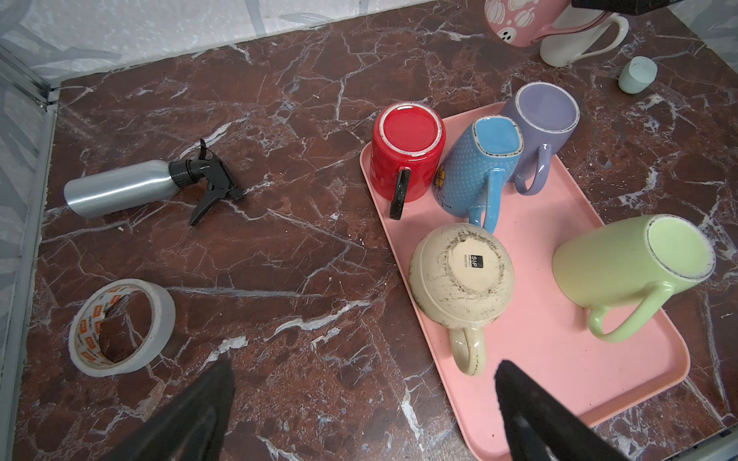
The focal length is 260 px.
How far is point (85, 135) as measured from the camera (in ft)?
1.28

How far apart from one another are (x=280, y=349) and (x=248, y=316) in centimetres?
5.4

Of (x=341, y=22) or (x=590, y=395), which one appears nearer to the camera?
(x=590, y=395)

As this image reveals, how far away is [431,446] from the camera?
26.3cm

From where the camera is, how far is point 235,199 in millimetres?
341

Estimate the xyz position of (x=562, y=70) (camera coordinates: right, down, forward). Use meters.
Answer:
(0.337, -0.256, 0.446)

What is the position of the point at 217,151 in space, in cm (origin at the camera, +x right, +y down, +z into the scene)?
(-22.2, -10.7, 38.3)

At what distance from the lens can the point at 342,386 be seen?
0.920 feet

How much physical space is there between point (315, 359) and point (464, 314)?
0.17m

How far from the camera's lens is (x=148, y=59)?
451mm

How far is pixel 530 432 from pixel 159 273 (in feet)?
1.28

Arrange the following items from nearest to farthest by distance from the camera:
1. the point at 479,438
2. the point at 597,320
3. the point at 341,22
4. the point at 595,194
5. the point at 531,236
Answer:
1. the point at 479,438
2. the point at 597,320
3. the point at 531,236
4. the point at 595,194
5. the point at 341,22

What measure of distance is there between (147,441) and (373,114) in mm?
416

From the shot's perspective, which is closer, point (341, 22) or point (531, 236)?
point (531, 236)

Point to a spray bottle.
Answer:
[120, 187]

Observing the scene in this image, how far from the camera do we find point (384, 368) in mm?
287

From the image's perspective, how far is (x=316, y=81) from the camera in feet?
1.42

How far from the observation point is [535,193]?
0.32m
